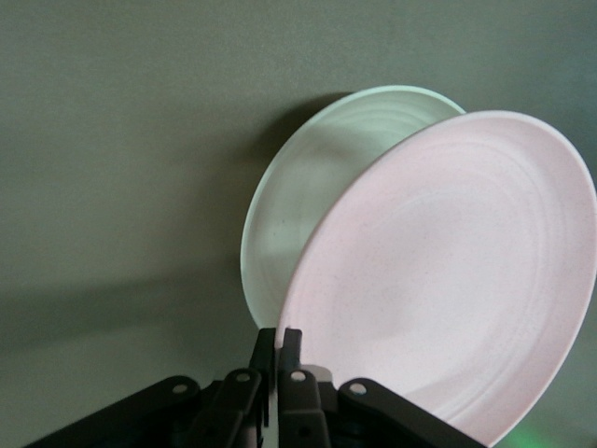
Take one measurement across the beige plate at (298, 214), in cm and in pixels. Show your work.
Actual span ≈ 15.1 cm
Edge pixels: (241, 278), (412, 86)
Apparent span = √((412 - 241)² + (278 - 86)²) = 257 px
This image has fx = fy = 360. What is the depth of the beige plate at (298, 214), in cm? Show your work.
Depth = focal length · actual span / apparent span = 360 · 15.1 / 257 = 21.2 cm
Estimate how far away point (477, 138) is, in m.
0.15
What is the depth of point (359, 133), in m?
0.22
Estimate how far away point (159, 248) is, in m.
0.21
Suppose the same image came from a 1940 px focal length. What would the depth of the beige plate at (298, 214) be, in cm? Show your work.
Depth = focal length · actual span / apparent span = 1940 · 15.1 / 257 = 114.0 cm
